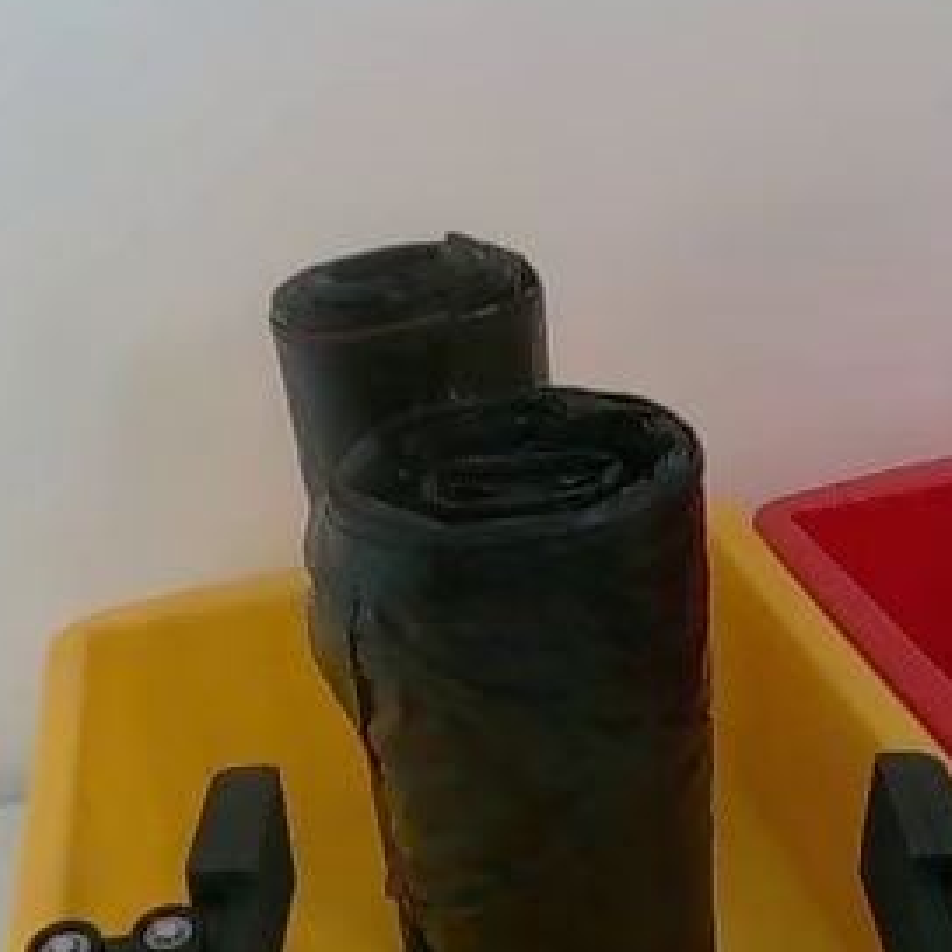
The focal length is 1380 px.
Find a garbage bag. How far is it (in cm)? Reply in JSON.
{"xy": [505, 551], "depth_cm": 15.9}
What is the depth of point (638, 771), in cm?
18.2
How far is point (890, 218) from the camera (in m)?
0.386
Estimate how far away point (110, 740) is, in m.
0.346
